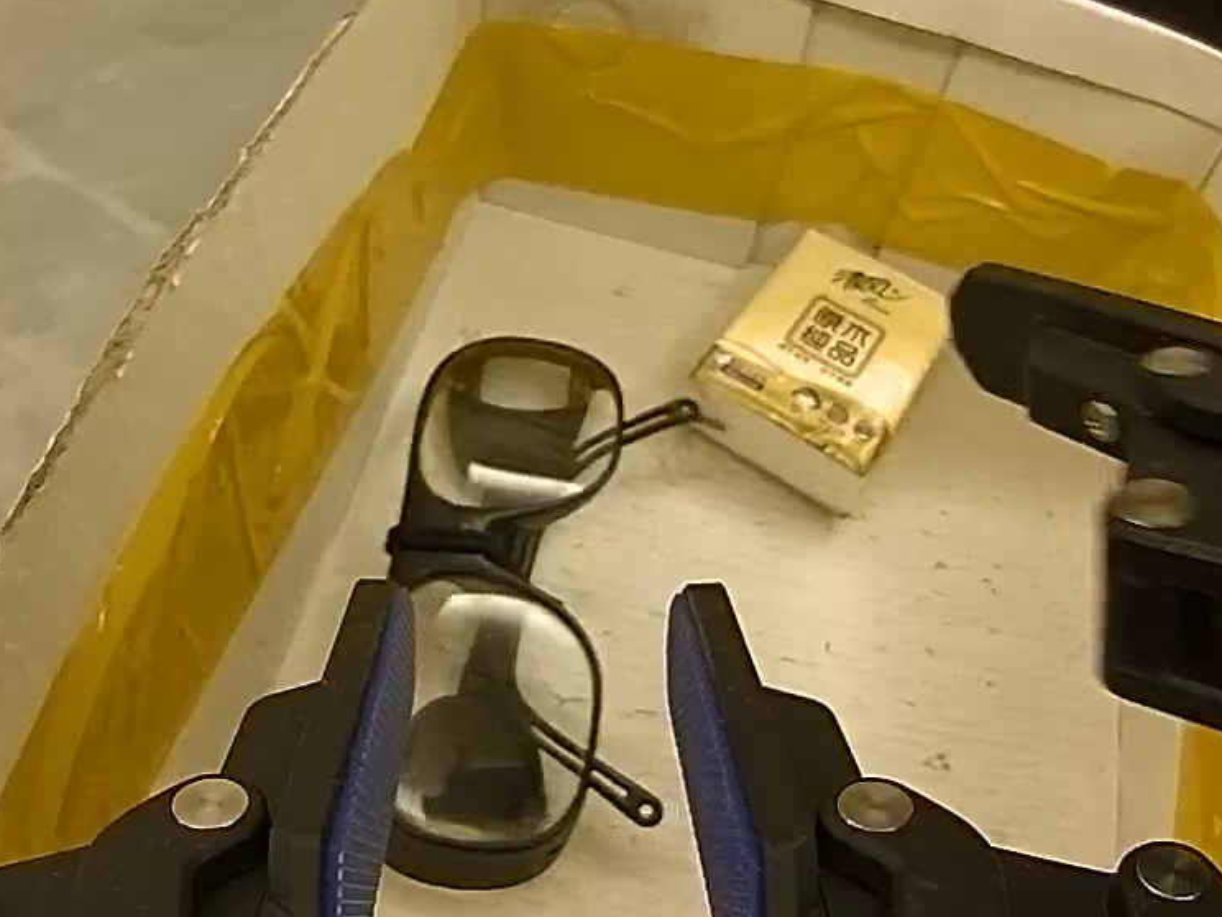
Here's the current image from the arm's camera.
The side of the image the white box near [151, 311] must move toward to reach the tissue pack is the right.
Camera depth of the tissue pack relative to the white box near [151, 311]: farther.
